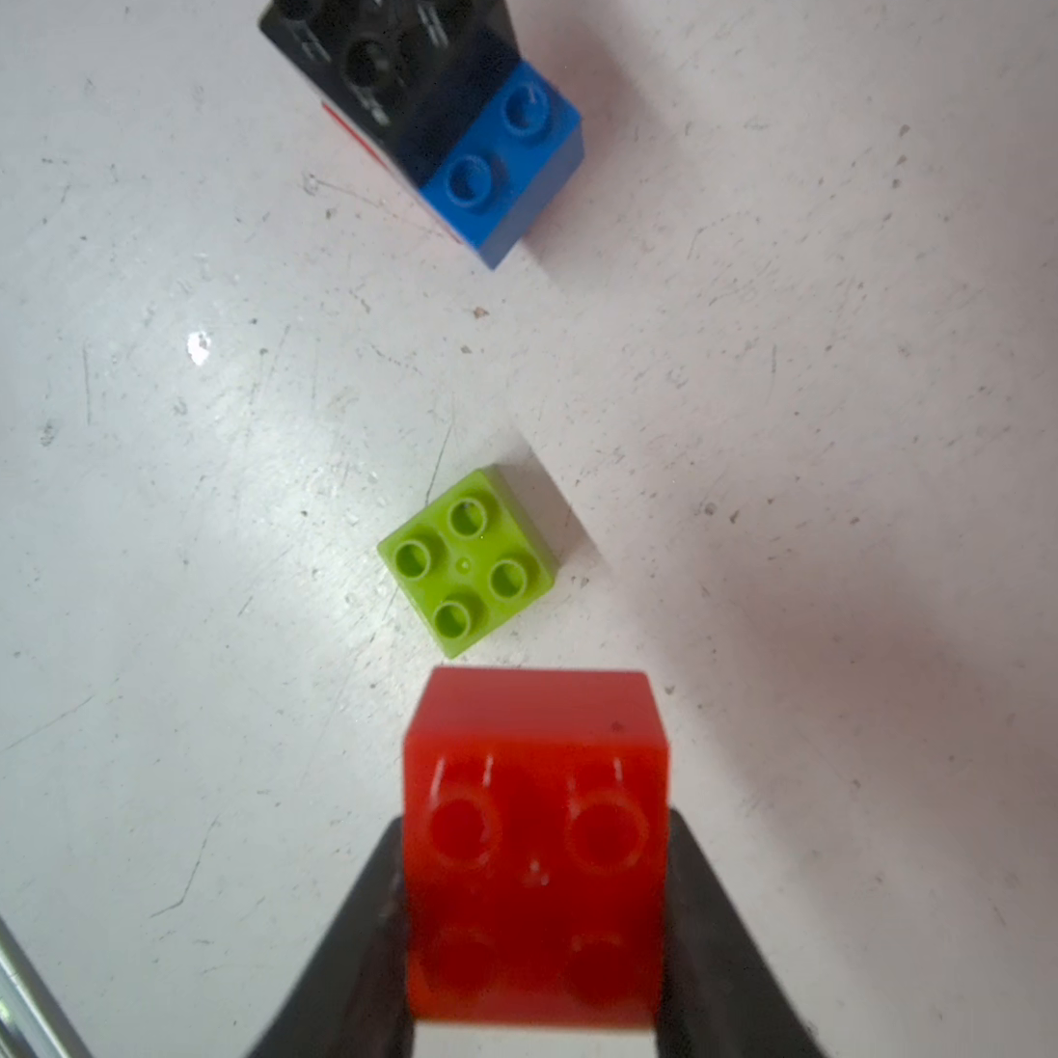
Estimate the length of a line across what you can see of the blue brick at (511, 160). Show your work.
Physical size ≈ 3.2 cm
Edges: (454, 230), (563, 98)
Size in the image = √((563 - 454)² + (230 - 98)²) = 171 px
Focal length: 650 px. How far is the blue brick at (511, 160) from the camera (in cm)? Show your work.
Distance = focal length × physical size / size in the image = 650 × 3.2 / 171 = 12.2 cm
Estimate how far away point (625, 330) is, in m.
0.167
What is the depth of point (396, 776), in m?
0.182
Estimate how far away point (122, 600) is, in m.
0.188
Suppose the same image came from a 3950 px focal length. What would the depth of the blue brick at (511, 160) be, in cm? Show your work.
Distance = focal length × physical size / size in the image = 3950 × 3.2 / 171 = 73.9 cm
